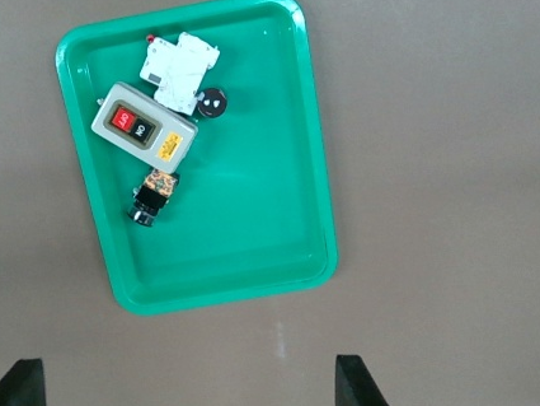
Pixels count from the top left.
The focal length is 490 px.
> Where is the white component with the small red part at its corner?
It is in the green tray, next to the grey switch box.
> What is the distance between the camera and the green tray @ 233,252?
approximately 593 mm
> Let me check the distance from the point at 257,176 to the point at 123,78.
approximately 185 mm
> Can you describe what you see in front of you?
I see a green tray with rounded corners lying on a plain grey-brown surface. A few electrical-looking parts are grouped toward its upper left, including a grey box with a red and a black button, a white component and a black knob-like piece. The dark tips of my gripper show at the bottom of the view.
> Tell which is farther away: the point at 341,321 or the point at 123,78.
the point at 341,321
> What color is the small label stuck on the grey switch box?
Yellow-orange with dark markings
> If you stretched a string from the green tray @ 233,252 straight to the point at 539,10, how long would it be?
approximately 431 mm
